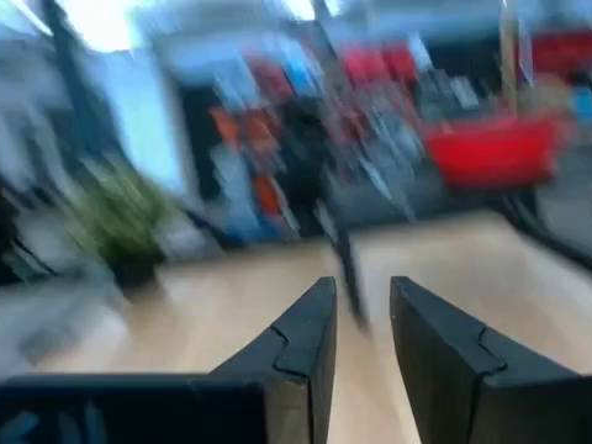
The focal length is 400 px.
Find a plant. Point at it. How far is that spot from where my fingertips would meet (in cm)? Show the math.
Where the fingertips would meet: pixel (360, 291), depth ~ 10.9 cm
Plant: pixel (119, 207), depth ~ 58.5 cm
Forward = object depth - fingertip depth = 58.5 - 10.9 = 47.6 cm
Right of the fingertips ~ -31.0 cm
Down from the fingertips ~ -4.2 cm
Distance = sqrt(forward**2 + right**2 + down**2) = sqrt(47.6**2 + (-31.0)**2 + (-4.2)**2) = 57.0 cm
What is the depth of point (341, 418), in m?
0.325
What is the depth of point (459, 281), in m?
0.521
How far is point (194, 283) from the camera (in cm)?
64.5
